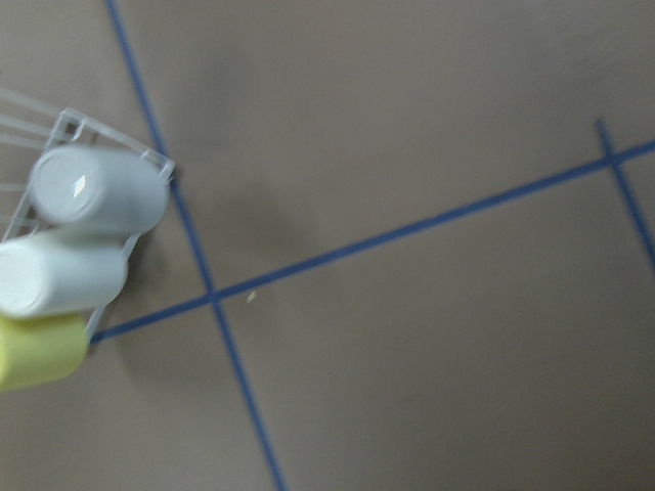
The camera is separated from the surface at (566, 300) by 42 centimeters.
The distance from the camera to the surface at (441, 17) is 44 centimeters.
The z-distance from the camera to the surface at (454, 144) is 44 centimeters.
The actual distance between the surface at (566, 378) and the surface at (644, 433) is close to 8 centimeters.
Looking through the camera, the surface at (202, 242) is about 46 centimeters away.
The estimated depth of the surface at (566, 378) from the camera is 41 centimeters.
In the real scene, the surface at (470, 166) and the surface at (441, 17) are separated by 14 centimeters, point to point.
